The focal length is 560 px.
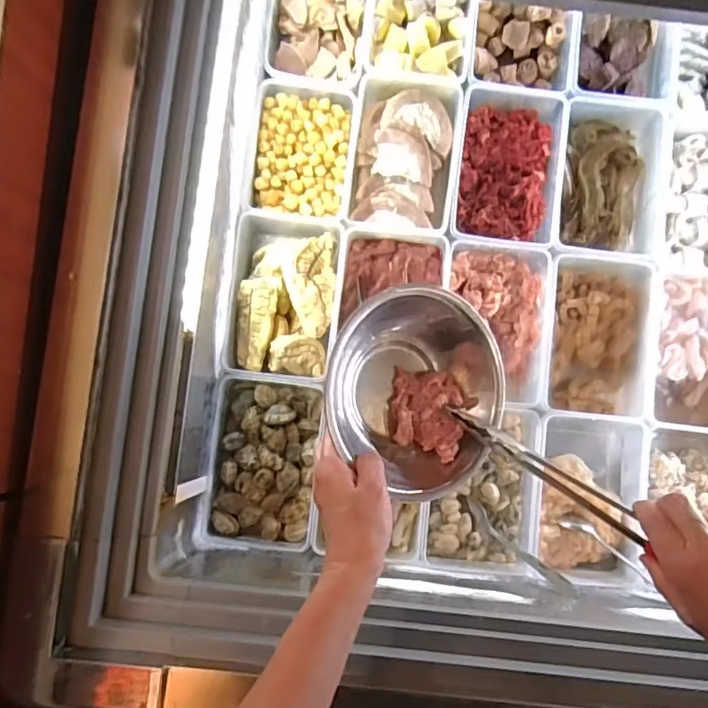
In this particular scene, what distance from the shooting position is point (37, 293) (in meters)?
0.446

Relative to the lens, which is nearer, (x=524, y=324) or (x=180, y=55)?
(x=180, y=55)

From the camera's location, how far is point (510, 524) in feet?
2.138

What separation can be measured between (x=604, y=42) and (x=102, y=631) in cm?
84.2

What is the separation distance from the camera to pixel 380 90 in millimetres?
698

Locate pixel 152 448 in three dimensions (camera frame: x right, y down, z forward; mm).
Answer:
(-170, 81, 482)

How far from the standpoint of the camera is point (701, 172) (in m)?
0.704

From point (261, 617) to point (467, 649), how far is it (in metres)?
0.176

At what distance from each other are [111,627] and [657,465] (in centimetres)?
59.1

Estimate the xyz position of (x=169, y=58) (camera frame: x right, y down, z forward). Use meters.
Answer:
(-0.156, -0.248, 0.498)

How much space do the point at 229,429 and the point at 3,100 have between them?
1.217ft

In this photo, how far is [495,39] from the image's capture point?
0.730 m

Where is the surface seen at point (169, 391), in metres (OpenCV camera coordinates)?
(-0.161, 0.033, 0.498)

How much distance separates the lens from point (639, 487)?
25.23 inches

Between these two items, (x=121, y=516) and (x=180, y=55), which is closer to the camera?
(x=121, y=516)

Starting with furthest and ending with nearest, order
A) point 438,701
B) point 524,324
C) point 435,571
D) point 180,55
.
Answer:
point 524,324
point 435,571
point 180,55
point 438,701

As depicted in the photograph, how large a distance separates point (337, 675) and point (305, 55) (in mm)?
689

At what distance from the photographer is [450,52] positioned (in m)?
0.692

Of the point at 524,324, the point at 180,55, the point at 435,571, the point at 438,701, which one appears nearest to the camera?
the point at 438,701

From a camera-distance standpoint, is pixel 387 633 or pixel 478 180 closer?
pixel 387 633

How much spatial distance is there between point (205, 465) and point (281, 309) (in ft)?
0.637

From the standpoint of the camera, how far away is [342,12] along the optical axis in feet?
2.377

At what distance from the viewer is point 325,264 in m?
0.667
